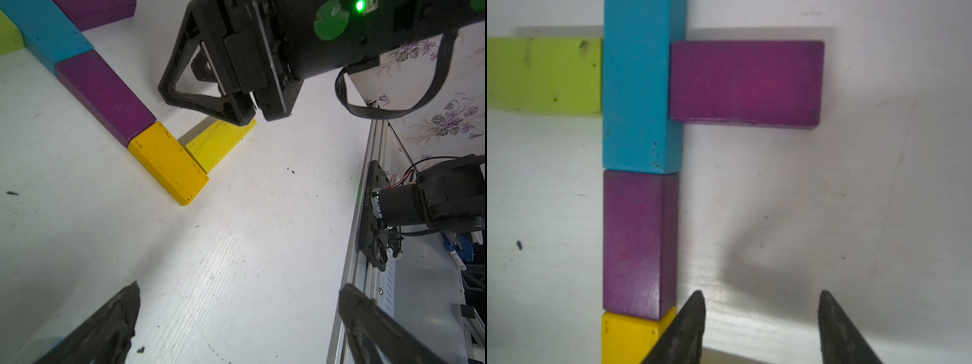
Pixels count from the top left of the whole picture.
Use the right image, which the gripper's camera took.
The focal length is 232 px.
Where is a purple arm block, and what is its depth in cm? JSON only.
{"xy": [745, 81], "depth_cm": 8.7}
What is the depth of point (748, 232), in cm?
10.6
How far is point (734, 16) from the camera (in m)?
0.099
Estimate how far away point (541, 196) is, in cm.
11.9
